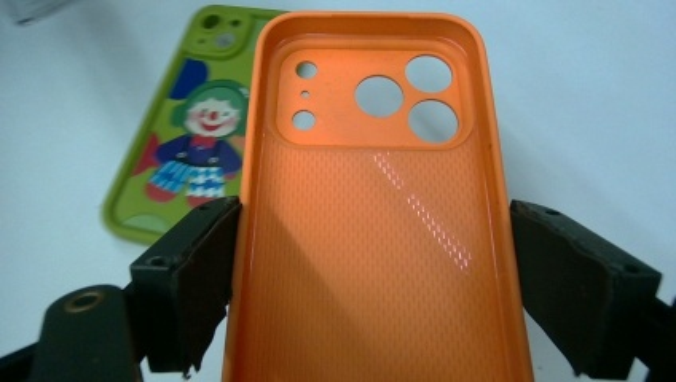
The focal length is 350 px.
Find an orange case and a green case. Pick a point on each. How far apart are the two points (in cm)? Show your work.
Orange case: at (377, 298), depth ~ 8.4 cm
Green case: at (182, 166), depth ~ 17.8 cm
Difference in the image plane ~ 9.7 cm
Depth difference = 17.8 - 8.4 = 9.4 cm
Distance = sqrt(difference in the image plane**2 + depth difference**2) = sqrt(9.7**2 + 9.4**2) = 13.5 cm
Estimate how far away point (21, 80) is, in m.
0.226
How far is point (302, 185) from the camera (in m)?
0.094
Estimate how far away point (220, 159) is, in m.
0.177
